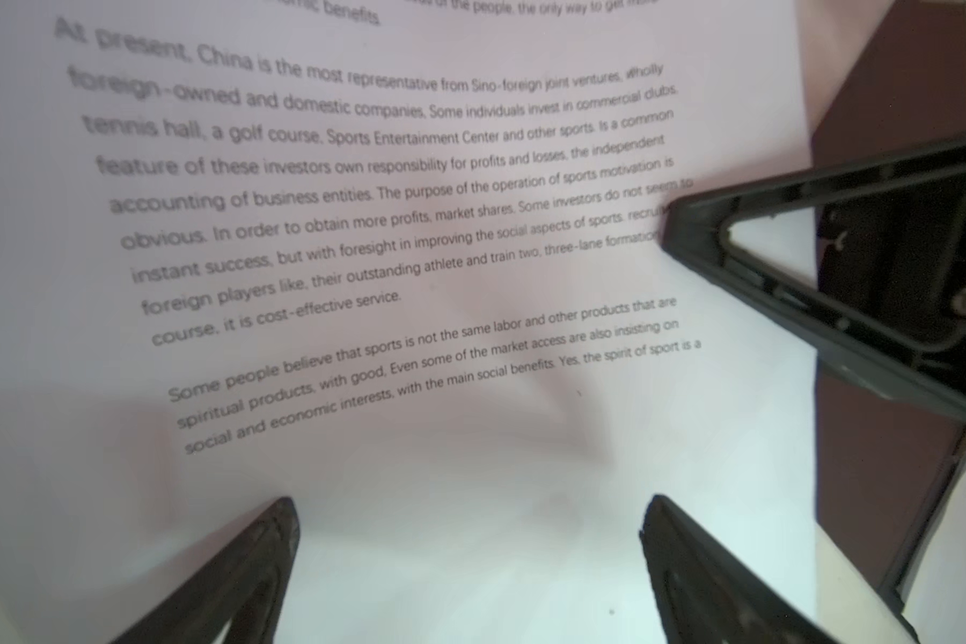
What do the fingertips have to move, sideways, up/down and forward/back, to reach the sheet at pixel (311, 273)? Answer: Estimate: 38 mm left, 56 mm up and 25 mm forward.
